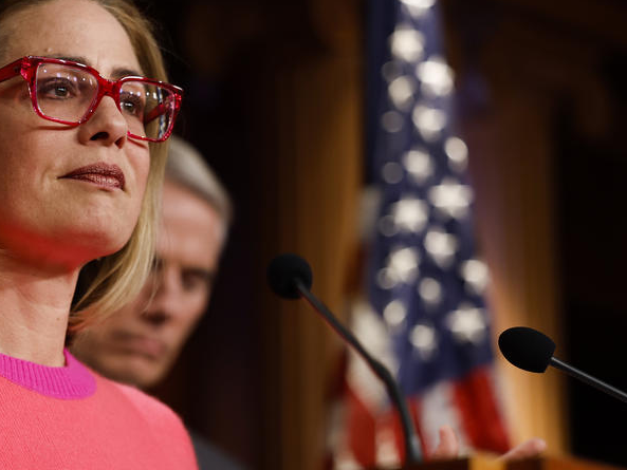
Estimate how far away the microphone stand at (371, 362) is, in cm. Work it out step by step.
Edge pixels: (309, 289), (420, 462)
Actual size ~ 13.6 cm
Apparent size = sqrt((420 - 309)**2 + (462 - 289)**2) = 206 px
Focal length ~ 6530 px
Distance from the camera = focal length * actual size / apparent size = 6530 * 13.6 / 206 = 431.1 cm
